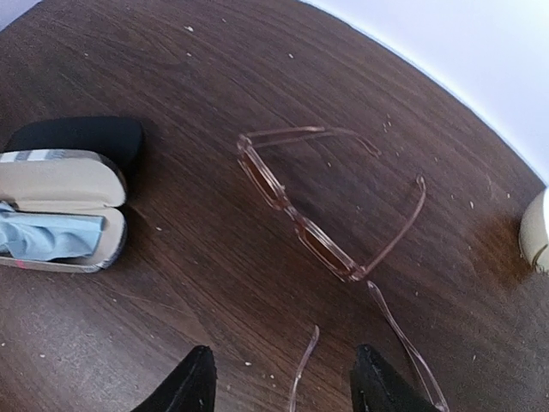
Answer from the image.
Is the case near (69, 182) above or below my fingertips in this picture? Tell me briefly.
The case near (69, 182) appears above the fingertips in the picture.
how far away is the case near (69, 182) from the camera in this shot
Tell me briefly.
Maybe 18.4 centimeters.
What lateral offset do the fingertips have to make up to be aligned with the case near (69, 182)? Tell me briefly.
Around 16.3 centimeters left.
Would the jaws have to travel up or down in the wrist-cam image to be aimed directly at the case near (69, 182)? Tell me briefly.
Up.
